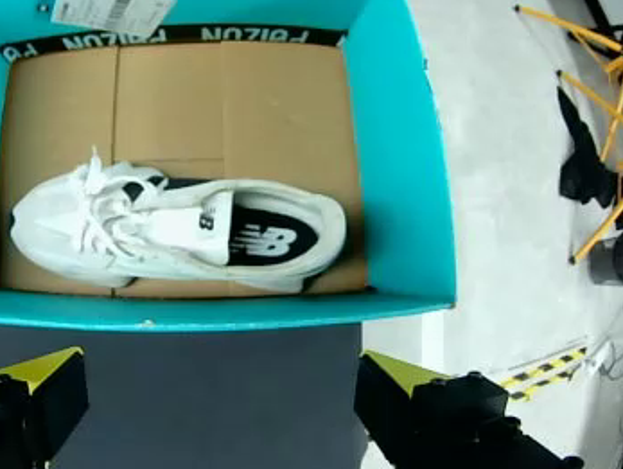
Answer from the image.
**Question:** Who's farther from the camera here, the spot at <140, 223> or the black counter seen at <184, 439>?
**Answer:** the black counter seen at <184, 439>

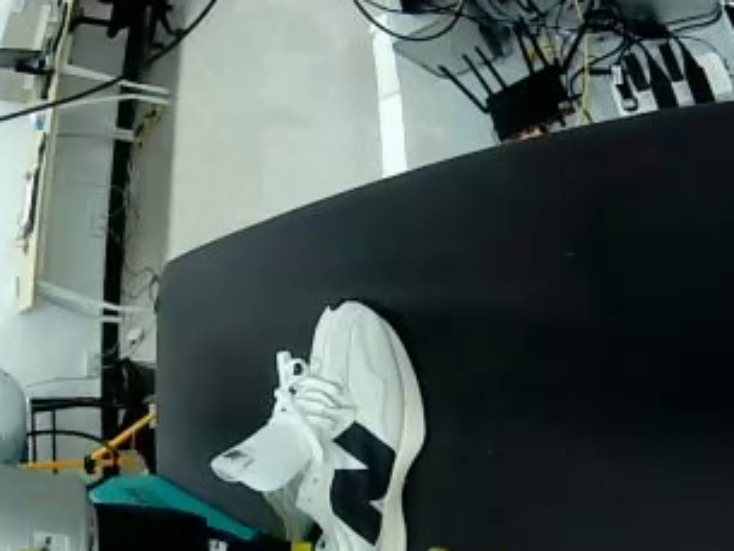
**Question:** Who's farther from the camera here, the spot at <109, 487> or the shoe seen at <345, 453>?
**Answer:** the spot at <109, 487>

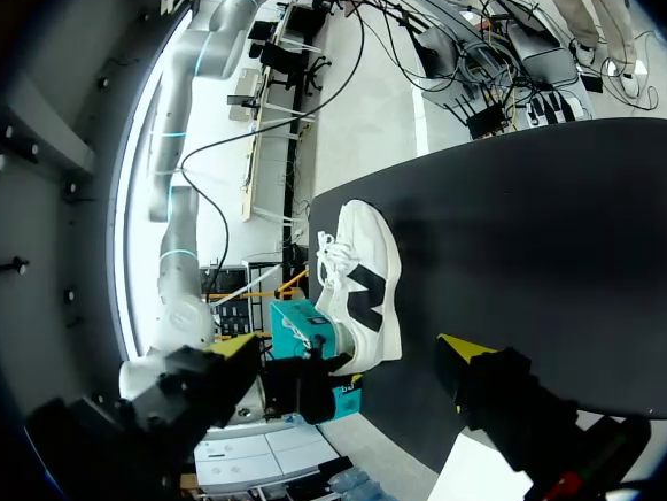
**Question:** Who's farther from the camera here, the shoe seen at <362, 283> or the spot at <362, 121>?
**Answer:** the spot at <362, 121>

